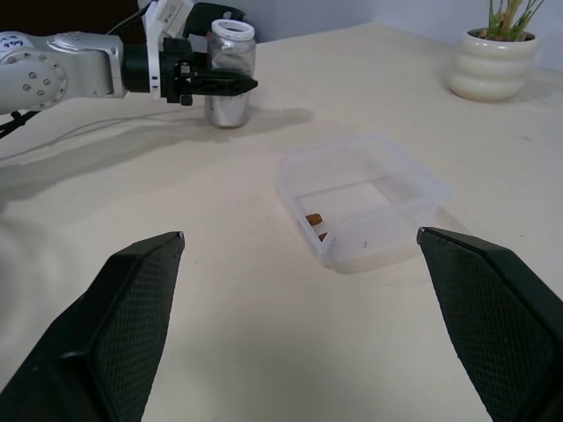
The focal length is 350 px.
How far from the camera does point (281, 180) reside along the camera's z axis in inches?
13.62

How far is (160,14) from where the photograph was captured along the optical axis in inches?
13.20

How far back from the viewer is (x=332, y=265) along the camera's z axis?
0.274 metres

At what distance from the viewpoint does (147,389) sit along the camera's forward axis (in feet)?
0.241

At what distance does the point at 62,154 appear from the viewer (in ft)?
1.364

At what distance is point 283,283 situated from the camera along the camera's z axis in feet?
0.863

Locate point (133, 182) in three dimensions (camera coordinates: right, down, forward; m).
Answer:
(-0.153, -0.027, 0.373)

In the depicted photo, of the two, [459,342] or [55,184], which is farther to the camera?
[55,184]

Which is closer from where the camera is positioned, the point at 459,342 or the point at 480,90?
the point at 459,342

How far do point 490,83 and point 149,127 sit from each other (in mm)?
490

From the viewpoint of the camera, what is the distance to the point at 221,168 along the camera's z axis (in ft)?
1.285

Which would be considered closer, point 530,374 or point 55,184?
point 530,374

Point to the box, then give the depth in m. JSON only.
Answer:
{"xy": [365, 198], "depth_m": 0.334}

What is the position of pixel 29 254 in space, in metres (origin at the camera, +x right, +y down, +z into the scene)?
(-0.211, 0.040, 0.295)

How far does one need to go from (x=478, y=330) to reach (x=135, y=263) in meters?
0.075

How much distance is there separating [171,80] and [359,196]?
0.227 metres

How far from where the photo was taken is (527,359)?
61mm

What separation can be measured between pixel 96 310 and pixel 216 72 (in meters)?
0.361
